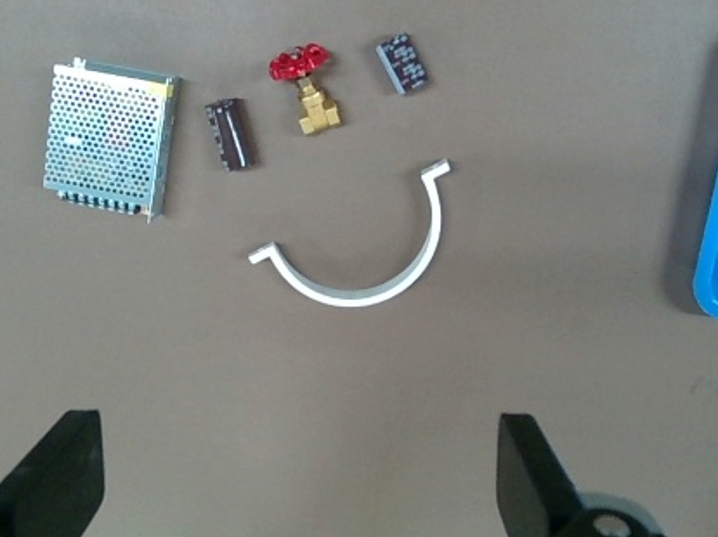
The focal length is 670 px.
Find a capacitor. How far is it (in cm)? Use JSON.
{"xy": [233, 134], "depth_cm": 59.1}
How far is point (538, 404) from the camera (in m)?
0.652
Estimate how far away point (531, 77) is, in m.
0.594
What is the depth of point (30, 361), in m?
0.665
